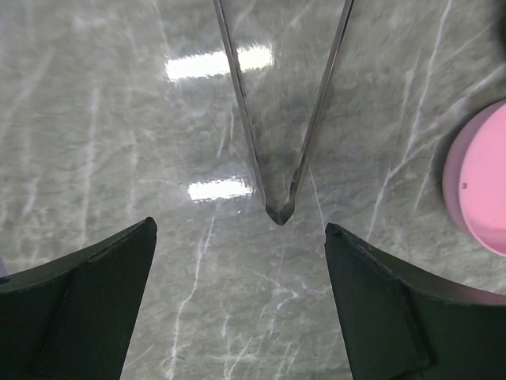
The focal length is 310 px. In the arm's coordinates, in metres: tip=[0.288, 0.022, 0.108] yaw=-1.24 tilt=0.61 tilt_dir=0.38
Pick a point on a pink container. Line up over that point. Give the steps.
Pink container: at (475, 168)
Spot straight below the gripper: (249, 179)
Gap right in the image ≈ 0.165 m
Gap up in the image ≈ 0.015 m
Image right, in the arm's axes = (cos(yaw), sin(yaw)) = (cos(-1.24), sin(-1.24)) = (0.325, -0.946)
Image up, in the arm's axes = (-sin(yaw), cos(yaw)) = (0.946, 0.325)
Move = gap right × image right + gap up × image up = 0.165 × (0.325, -0.946) + 0.015 × (0.946, 0.325) = (0.068, -0.151) m
New position = tip + move = (0.288, 0.022) + (0.068, -0.151) = (0.356, -0.129) m
Distance to move = √(0.068² + (-0.151)²) = 0.166 m
Already lined up (within 0.02 m)? 0.166 ≥ 0.02, so no
